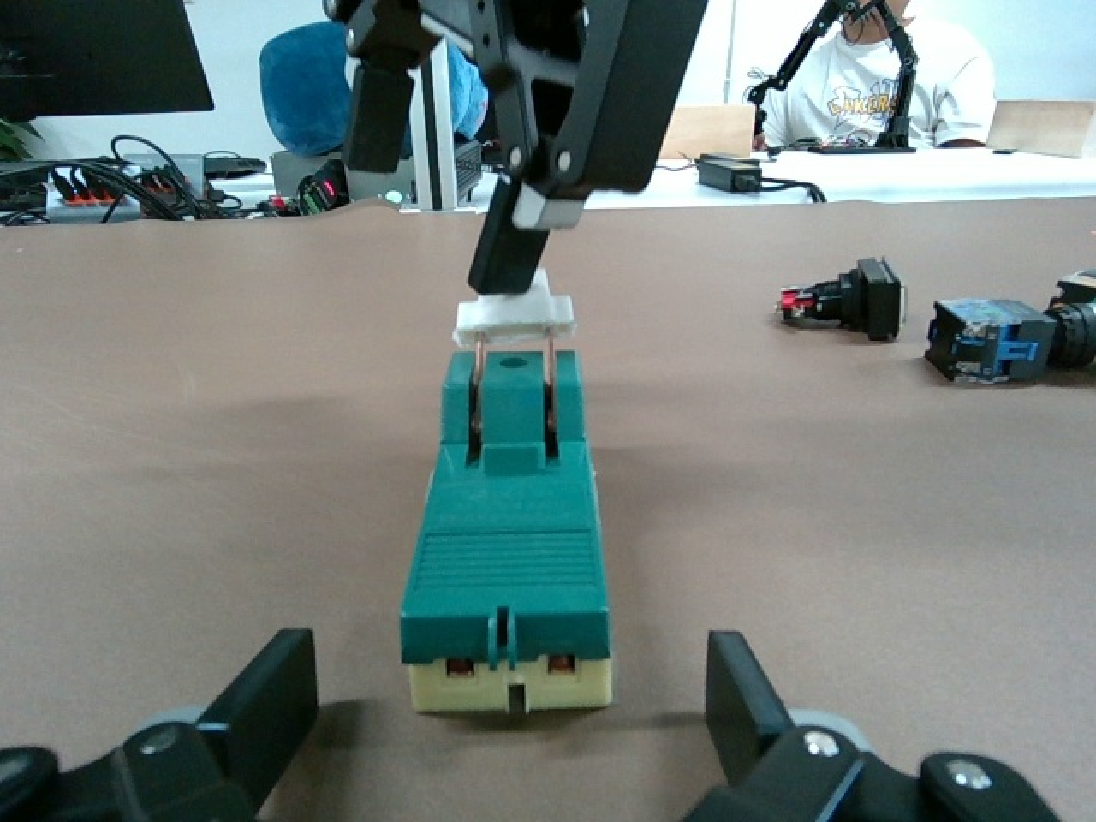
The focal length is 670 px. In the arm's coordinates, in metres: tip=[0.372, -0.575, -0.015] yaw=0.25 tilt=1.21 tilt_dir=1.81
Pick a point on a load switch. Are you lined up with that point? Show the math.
Load switch: at (509, 545)
Going straight down, the gripper lands at: (511, 669)
Gap right in the image ≈ 0.001 m
Gap up in the image ≈ 0.003 m
Image right, in the arm's axes = (cos(yaw), sin(yaw)) = (cos(0.25), sin(0.25)) = (0.969, 0.247)
Image up, in the arm's axes = (-sin(yaw), cos(yaw)) = (-0.247, 0.969)
Move = gap right × image right + gap up × image up = 0.001 × (0.969, 0.247) + 0.003 × (-0.247, 0.969) = (0.000, 0.003) m
Target = tip + move = (0.372, -0.575) + (0.000, 0.003) = (0.372, -0.572) m
Distance to move = √(0.000² + 0.003²) = 0.003 m
Lined up (within 0.02 m)? 0.003 < 0.02, so yes
